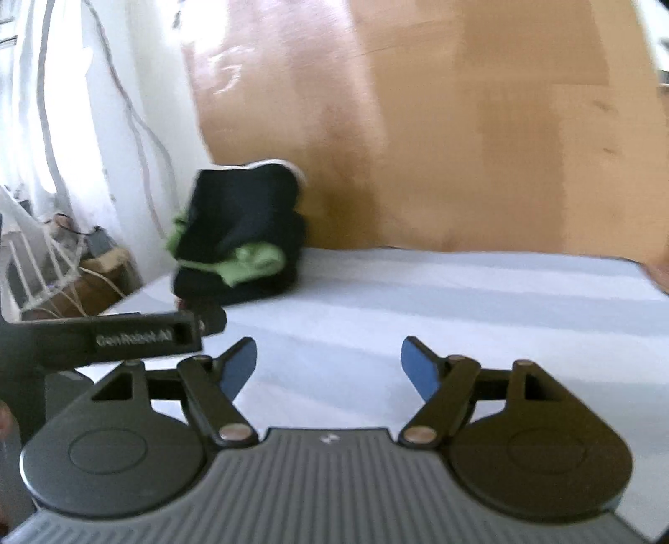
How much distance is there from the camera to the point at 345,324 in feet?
1.01

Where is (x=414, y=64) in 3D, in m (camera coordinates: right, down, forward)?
(0.108, -0.274, 0.335)

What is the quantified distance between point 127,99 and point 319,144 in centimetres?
79.8

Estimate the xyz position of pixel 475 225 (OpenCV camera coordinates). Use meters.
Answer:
(0.197, -0.065, 0.395)

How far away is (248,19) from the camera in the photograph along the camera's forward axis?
0.41 m

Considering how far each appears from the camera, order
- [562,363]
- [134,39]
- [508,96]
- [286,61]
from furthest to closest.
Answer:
1. [134,39]
2. [286,61]
3. [508,96]
4. [562,363]

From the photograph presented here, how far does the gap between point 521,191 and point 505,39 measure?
20.1cm

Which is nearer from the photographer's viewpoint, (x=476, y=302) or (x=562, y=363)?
(x=562, y=363)

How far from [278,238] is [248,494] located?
13.18 inches

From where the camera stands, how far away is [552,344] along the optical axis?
20.6cm

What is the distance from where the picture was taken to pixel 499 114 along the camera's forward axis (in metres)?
0.31

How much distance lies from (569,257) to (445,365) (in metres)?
0.36

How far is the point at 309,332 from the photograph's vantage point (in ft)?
1.01

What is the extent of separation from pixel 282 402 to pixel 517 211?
0.36m

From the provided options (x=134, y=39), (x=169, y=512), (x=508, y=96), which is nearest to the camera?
(x=169, y=512)

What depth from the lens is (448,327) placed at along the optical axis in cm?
26.9

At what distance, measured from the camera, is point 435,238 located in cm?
43.7

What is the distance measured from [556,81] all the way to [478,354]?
12.97 inches

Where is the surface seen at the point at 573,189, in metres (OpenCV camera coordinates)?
(0.302, -0.103, 0.293)

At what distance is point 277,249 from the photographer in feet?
1.19

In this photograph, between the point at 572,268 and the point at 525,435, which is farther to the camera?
the point at 572,268

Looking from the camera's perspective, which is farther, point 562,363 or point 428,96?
point 428,96

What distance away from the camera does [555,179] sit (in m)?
0.30
